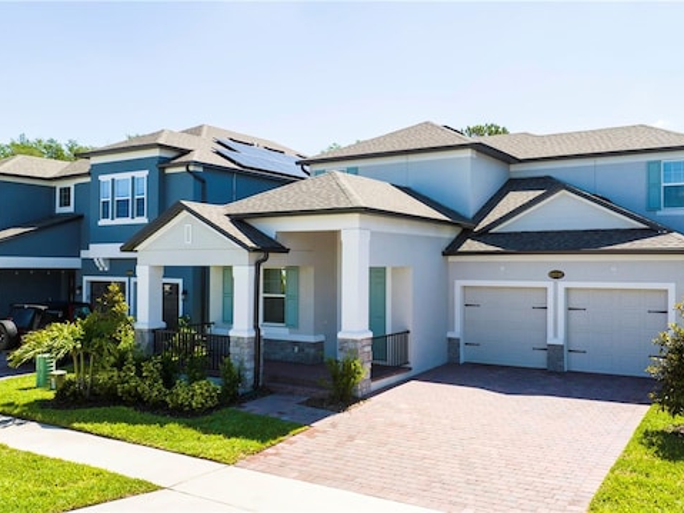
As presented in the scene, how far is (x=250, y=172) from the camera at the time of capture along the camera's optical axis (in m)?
20.1

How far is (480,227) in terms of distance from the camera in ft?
54.1

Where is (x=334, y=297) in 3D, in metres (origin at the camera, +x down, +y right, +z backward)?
(1.14, -0.19, -16.27)

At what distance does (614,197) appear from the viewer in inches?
670

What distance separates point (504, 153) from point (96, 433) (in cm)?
1373

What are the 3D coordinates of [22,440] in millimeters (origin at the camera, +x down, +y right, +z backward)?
(3045, -5268, -10140)

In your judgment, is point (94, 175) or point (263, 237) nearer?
point (263, 237)

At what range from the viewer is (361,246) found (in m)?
12.3

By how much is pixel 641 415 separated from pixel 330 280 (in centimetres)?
842

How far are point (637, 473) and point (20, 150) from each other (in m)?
58.9

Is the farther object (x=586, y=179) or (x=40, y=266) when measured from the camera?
(x=40, y=266)

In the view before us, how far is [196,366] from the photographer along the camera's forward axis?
12.6 meters

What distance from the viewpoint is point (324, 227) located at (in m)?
12.9

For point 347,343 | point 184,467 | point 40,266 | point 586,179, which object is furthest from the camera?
point 40,266

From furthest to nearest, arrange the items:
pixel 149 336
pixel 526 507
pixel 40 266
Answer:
pixel 40 266 → pixel 149 336 → pixel 526 507

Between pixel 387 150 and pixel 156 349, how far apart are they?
8.78 metres

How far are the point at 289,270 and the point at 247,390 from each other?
14.3 feet

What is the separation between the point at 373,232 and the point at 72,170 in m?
15.8

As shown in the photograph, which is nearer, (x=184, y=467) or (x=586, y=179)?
(x=184, y=467)

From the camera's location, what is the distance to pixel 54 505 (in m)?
7.31

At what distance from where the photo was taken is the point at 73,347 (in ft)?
41.2

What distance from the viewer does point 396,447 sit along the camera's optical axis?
918cm

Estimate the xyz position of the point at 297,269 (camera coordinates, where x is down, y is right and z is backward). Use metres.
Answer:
(0.35, -1.18, -15.99)
